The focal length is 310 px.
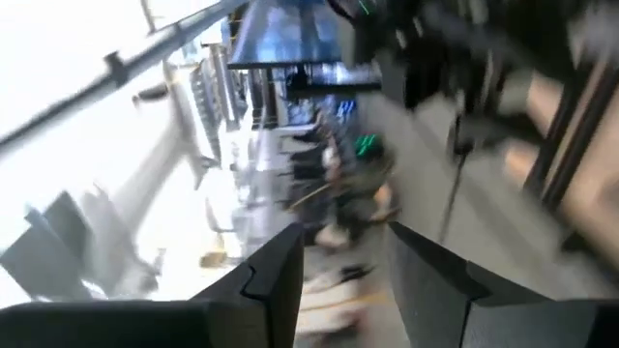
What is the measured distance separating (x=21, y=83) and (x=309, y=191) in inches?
142.92

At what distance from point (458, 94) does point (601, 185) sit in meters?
0.433

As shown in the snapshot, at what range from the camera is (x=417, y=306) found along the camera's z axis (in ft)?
0.256

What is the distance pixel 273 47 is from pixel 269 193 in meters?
4.397

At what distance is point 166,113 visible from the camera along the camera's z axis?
3.963m

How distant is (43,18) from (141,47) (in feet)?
3.071

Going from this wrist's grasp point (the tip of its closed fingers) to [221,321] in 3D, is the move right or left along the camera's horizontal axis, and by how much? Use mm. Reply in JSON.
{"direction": "left", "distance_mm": 21}

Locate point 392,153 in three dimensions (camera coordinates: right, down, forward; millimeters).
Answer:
(1175, -352, 4590)

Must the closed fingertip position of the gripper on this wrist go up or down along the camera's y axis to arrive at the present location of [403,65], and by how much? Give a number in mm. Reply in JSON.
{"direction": "up", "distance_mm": 112}

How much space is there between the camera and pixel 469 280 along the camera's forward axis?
64mm

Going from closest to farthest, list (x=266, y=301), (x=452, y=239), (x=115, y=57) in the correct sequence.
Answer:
(x=266, y=301) < (x=115, y=57) < (x=452, y=239)

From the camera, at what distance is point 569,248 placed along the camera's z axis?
57.0cm

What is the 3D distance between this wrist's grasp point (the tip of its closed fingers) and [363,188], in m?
4.761

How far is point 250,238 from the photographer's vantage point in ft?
16.478

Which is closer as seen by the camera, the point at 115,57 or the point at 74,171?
the point at 115,57

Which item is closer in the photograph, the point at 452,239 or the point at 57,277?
the point at 57,277

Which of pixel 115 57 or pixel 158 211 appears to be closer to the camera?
pixel 115 57

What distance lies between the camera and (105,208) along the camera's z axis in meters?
2.858

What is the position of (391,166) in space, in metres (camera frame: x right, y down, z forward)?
(1.186, -0.157, 4.693)

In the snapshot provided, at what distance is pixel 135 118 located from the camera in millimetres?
3352

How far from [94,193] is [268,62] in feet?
8.716

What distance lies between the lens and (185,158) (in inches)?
171.76

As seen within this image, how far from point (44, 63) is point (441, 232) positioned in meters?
3.628

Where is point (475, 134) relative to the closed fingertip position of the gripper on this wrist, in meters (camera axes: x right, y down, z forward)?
(0.135, -0.057, 0.166)

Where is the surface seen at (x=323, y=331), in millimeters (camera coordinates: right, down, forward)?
(182, 2424, 4909)

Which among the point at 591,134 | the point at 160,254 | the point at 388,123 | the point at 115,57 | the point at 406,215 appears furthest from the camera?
the point at 388,123

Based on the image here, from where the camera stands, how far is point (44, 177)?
2.233 metres
